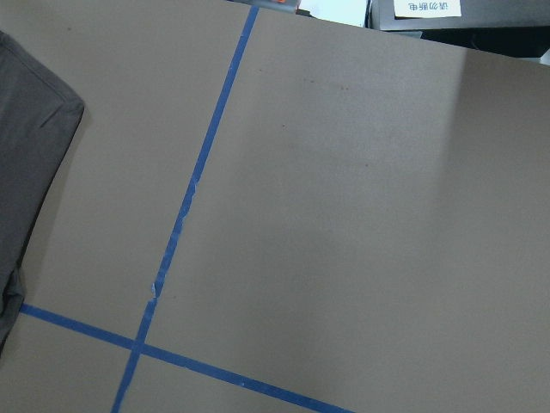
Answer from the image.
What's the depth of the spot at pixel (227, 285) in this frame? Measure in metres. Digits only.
0.407

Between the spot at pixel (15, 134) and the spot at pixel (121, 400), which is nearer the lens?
spot at pixel (121, 400)

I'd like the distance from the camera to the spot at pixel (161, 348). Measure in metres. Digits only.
0.399

